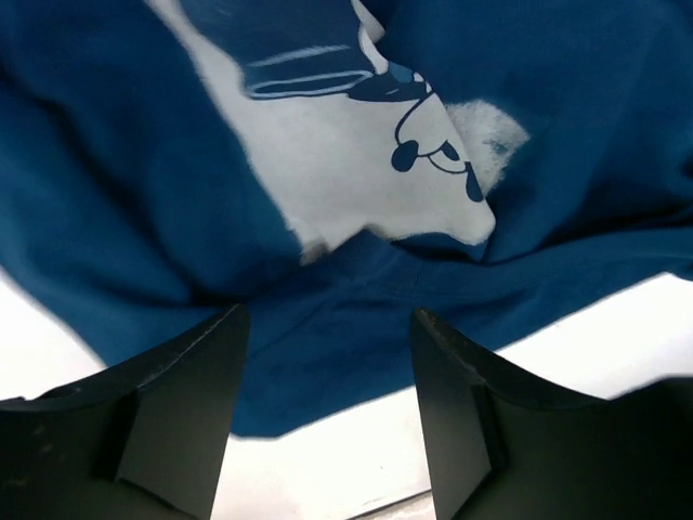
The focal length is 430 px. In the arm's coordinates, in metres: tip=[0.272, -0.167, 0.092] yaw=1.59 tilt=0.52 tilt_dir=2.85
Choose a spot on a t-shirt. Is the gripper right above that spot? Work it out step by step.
T-shirt: pixel (541, 163)
Spot straight below the gripper: (310, 257)
Offset right in the image ≈ 0.103 m
Offset up in the image ≈ 0.044 m
Image right, in the arm's axes = (cos(yaw), sin(yaw)) = (cos(1.59), sin(1.59)) = (-0.019, 1.000)
Image up, in the arm's axes = (-sin(yaw), cos(yaw)) = (-1.000, -0.019)
Move = offset right × image right + offset up × image up = 0.103 × (-0.019, 1.000) + 0.044 × (-1.000, -0.019) = (-0.046, 0.102) m
Target = tip + move = (0.272, -0.167) + (-0.046, 0.102) = (0.226, -0.065) m
Length of the move = √((-0.046)² + 0.102²) = 0.112 m
Lined up (within 0.02 m)? 0.112 ≥ 0.02, so no
